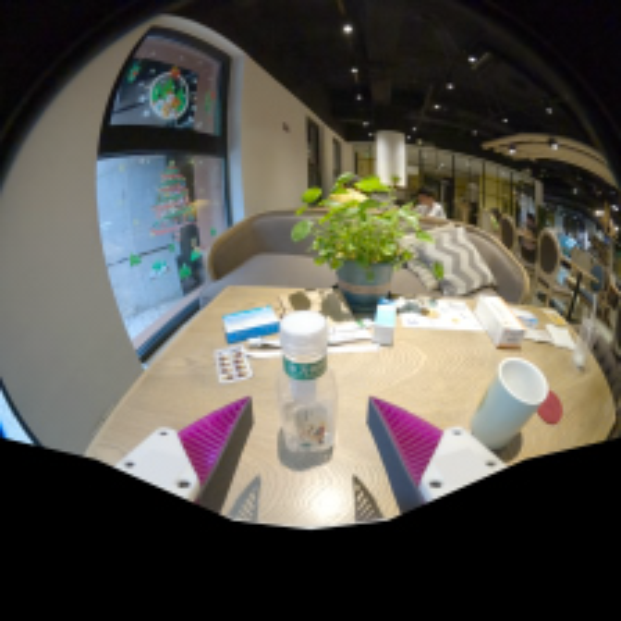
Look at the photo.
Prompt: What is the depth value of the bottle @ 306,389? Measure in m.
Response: 0.203m

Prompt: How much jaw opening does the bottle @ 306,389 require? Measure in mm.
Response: 50mm

